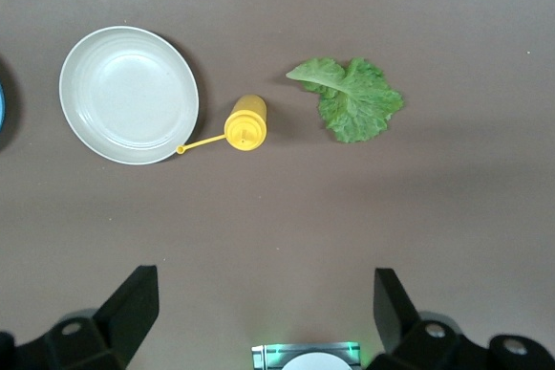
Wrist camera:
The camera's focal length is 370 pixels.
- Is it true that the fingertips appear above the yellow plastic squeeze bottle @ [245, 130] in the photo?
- no
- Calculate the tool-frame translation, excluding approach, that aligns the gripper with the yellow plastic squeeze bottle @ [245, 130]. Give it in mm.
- 40 millimetres to the left, 44 millimetres up
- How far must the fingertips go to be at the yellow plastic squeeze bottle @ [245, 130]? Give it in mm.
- 261 millimetres
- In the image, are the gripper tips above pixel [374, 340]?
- yes
